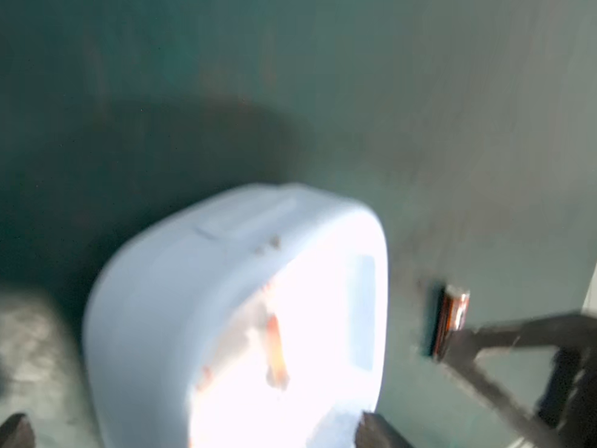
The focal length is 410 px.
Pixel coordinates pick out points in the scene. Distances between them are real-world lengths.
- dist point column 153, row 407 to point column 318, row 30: 115 millimeters
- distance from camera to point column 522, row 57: 273 millimeters
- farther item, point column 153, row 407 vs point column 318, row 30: Point column 318, row 30
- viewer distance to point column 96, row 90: 86 millimeters
